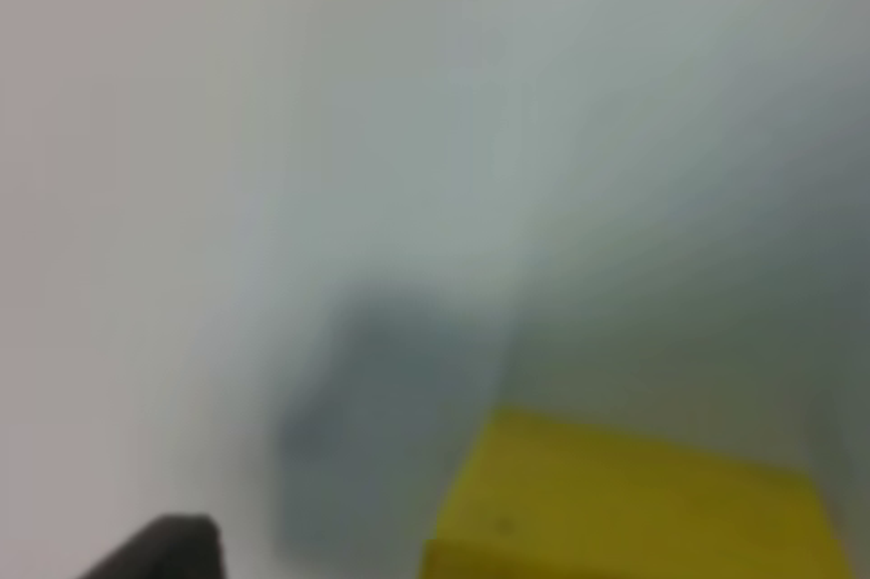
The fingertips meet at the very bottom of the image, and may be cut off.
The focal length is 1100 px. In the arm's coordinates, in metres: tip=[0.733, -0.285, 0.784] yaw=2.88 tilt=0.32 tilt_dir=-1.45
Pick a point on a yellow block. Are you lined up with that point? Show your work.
Yellow block: pixel (610, 572)
Where the gripper would land: (578, 554)
Gap right in the image ≈ 0.004 m
Gap up in the image ≈ 0.007 m
Image right, in the arm's axes = (cos(yaw), sin(yaw)) = (cos(2.88), sin(2.88)) = (-0.966, 0.259)
Image up, in the arm's axes = (-sin(yaw), cos(yaw)) = (-0.259, -0.966)
Move = gap right × image right + gap up × image up = 0.004 × (-0.966, 0.259) + 0.007 × (-0.259, -0.966) = (-0.006, -0.006) m
Goal = tip + move = (0.733, -0.285) + (-0.006, -0.006) = (0.727, -0.291) m
Distance to move = √((-0.006)² + (-0.006)²) = 0.008 m
Lined up (within 0.02 m)? 0.008 < 0.02, so yes
